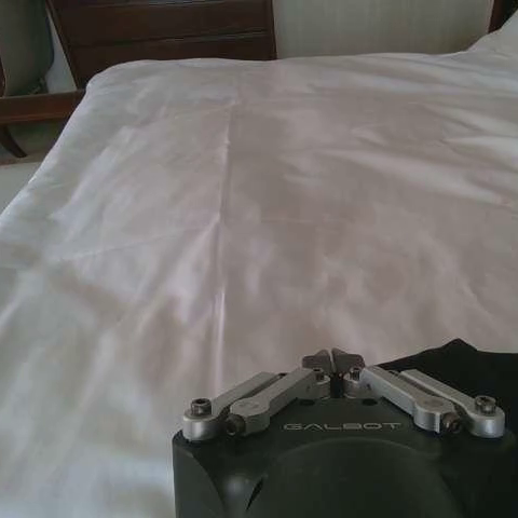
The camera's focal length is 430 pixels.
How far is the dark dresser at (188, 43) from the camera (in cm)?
226.6
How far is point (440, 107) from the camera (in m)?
0.739
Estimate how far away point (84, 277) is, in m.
0.413
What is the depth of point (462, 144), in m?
0.609
